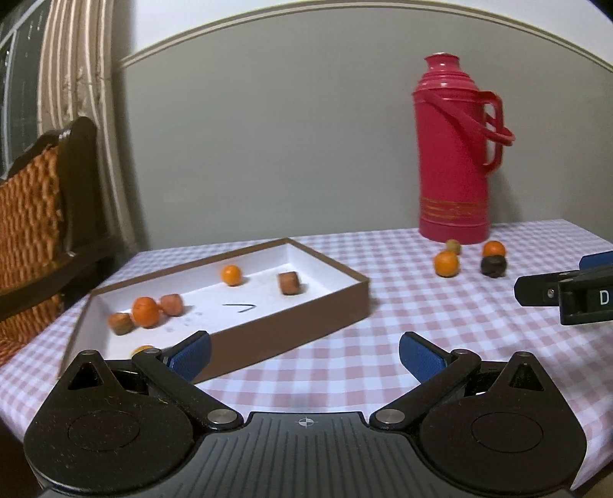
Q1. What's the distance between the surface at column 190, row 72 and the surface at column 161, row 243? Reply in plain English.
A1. About 453 millimetres apart.

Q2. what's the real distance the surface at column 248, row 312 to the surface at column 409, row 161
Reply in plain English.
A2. 472 millimetres or so.

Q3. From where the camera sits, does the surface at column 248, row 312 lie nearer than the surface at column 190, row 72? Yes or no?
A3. Yes

